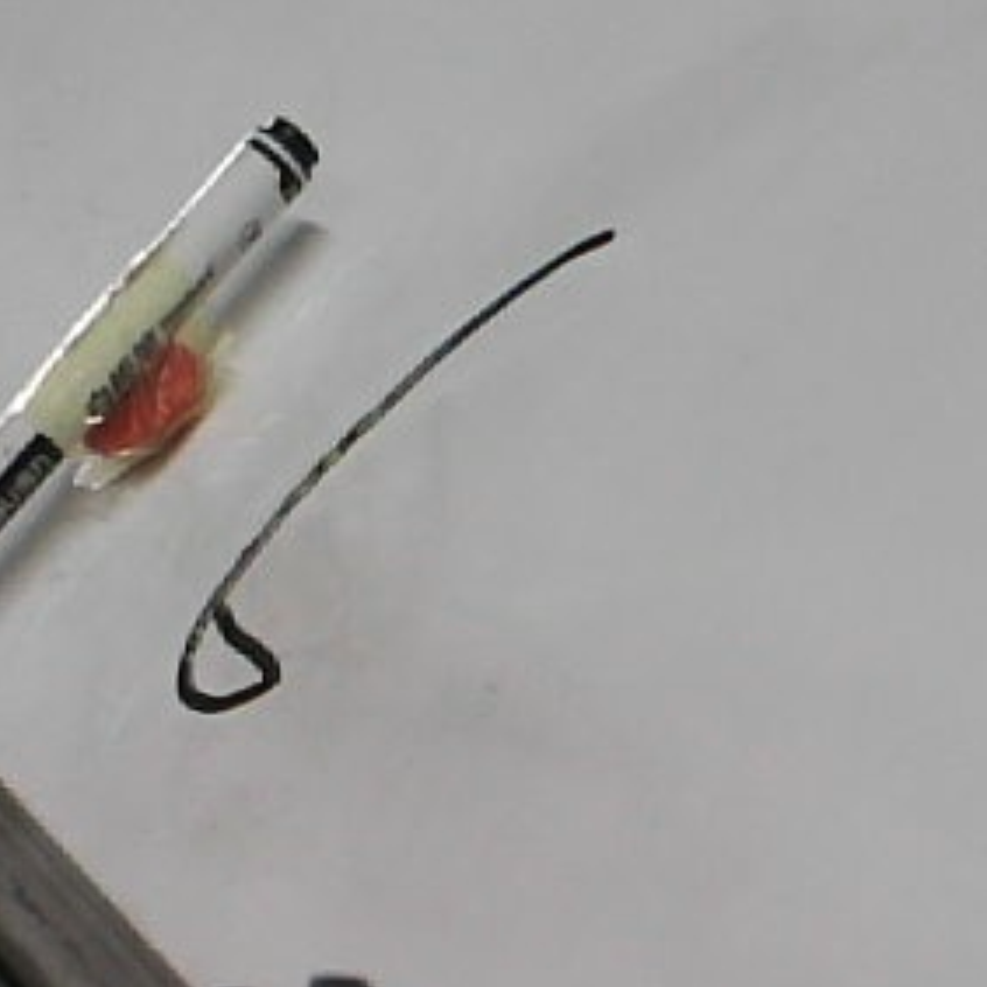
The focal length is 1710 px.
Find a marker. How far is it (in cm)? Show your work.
Position in the image: (82, 393)
Edge pixels: (43, 361), (118, 425)
Size in the image = √((118 - 43)² + (425 - 361)²) = 99 px
Actual size ≈ 2.0 cm
Depth = focal length × actual size / size in the image = 1710 × 2.0 / 99 = 34.5 cm
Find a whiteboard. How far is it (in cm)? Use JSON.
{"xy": [820, 750], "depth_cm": 24.6}
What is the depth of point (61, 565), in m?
0.358
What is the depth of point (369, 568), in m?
0.311
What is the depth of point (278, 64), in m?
0.410
